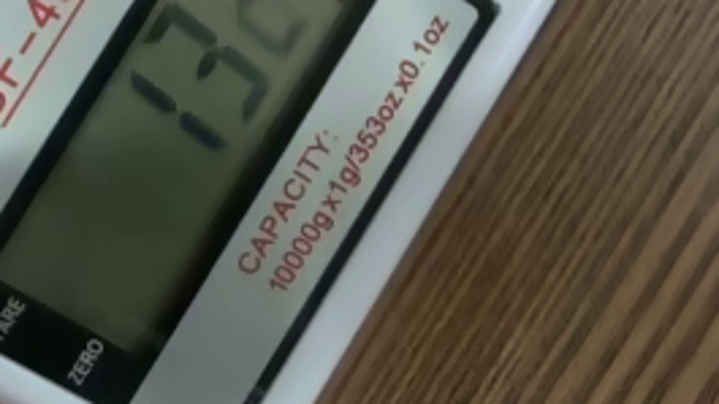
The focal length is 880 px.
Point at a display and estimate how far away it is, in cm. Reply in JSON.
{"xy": [112, 239], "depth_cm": 10.4}
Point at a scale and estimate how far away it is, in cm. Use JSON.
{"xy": [42, 52], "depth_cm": 10.1}
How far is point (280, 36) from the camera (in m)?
0.106
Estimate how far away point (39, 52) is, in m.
0.101
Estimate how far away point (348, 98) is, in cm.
10.8
